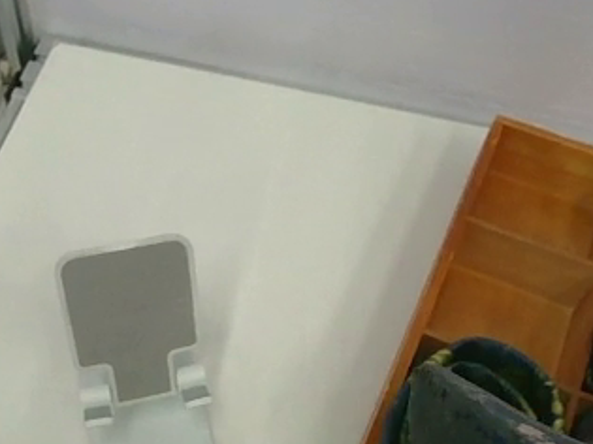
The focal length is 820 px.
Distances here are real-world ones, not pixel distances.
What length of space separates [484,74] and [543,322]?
7.12 inches

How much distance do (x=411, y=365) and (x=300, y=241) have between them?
11.0 centimetres

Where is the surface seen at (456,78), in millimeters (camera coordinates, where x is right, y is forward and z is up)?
(109, 599, 99)

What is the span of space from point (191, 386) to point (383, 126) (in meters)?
0.26

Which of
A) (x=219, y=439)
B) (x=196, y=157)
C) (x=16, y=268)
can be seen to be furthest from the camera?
(x=196, y=157)

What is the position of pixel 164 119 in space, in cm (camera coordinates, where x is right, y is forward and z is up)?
(-9.5, 58.1, 7.3)

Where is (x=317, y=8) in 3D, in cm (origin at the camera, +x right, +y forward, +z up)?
(1.2, 57.1, 14.4)

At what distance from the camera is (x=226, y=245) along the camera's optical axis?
1.718 feet

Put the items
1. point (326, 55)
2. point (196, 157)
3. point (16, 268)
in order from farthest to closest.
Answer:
point (326, 55) > point (196, 157) > point (16, 268)

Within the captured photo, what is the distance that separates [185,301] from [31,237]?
0.17 meters

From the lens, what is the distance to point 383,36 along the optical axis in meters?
0.58

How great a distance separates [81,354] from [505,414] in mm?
299

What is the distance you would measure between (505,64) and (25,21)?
0.35m

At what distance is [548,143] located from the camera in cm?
54.6

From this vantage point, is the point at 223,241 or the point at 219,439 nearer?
the point at 219,439

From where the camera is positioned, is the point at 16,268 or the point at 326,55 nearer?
the point at 16,268

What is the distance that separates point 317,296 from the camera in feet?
1.67

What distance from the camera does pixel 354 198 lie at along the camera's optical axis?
0.56 metres

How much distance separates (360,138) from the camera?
59.1cm

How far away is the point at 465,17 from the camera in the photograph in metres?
0.56

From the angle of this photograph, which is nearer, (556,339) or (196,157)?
(556,339)

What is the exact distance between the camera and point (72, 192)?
533 millimetres

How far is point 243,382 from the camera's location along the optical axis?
468mm
